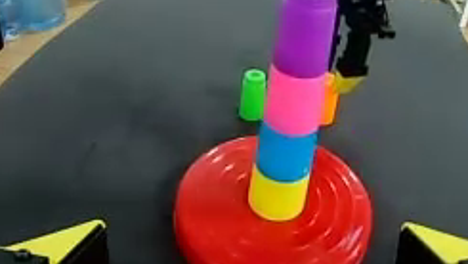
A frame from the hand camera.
[request] What's the pink cylinder located at [295, 100]'s width?
a) 2.2 centimeters b) 6.6 centimeters c) 3.8 centimeters
[reply] c
[request] How far away from the viewer does the yellow cylinder located at [277, 201] sit?
a) 6.4 centimeters b) 64.6 centimeters c) 30.0 centimeters d) 13.9 centimeters
[reply] c
